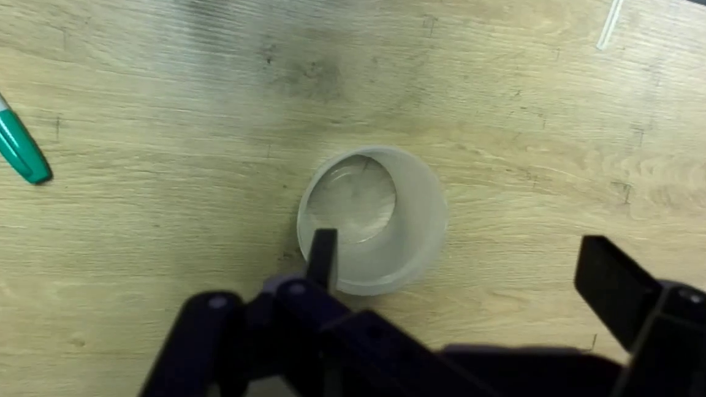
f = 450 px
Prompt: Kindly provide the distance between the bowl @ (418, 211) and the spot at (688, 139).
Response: 338 mm

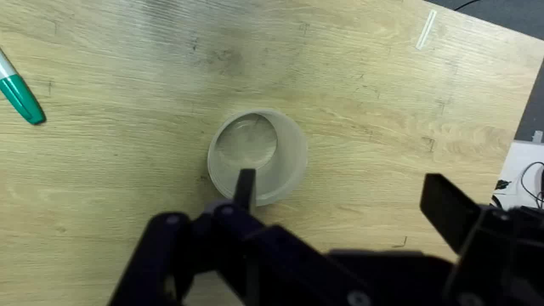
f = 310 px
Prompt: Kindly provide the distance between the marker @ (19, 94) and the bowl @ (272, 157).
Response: 295 mm

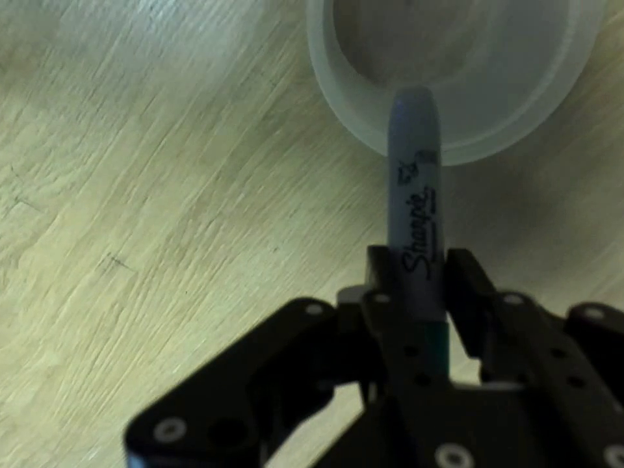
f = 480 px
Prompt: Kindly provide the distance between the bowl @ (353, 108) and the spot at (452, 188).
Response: 103 mm

